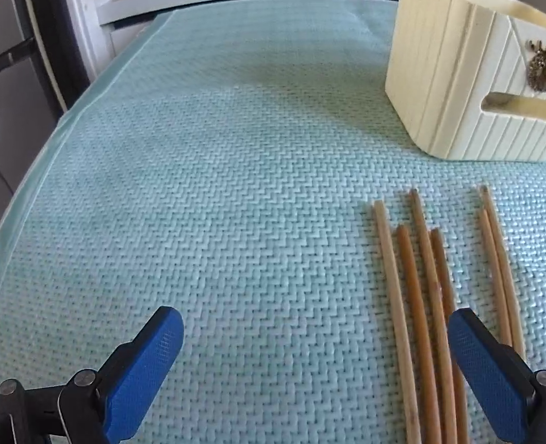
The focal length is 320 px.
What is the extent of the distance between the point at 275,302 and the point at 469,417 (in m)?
0.117

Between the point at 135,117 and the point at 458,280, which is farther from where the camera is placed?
the point at 135,117

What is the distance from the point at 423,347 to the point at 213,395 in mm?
104

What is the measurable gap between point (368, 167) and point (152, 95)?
0.795ft

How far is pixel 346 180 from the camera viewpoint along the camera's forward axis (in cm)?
21.2

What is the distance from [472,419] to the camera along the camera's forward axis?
109 millimetres

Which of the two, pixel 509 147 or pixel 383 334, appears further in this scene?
pixel 509 147

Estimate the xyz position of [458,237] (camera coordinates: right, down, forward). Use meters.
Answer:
(0.116, 0.010, 0.176)

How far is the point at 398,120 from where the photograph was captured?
0.844ft

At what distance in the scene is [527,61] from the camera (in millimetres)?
139

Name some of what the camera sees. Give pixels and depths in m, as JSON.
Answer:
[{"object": "teal mat", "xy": [224, 198], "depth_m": 0.211}, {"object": "cream utensil holder", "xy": [486, 79], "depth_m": 0.157}]

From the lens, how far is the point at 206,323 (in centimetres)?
15.8

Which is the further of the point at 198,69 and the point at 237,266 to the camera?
the point at 198,69

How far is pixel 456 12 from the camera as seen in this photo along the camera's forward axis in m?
0.138

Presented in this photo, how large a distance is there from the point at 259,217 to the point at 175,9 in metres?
0.628

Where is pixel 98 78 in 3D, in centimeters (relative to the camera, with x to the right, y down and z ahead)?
(-25.6, -20.0, 37.3)

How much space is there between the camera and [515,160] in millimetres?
214

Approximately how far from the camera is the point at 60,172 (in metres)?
0.246
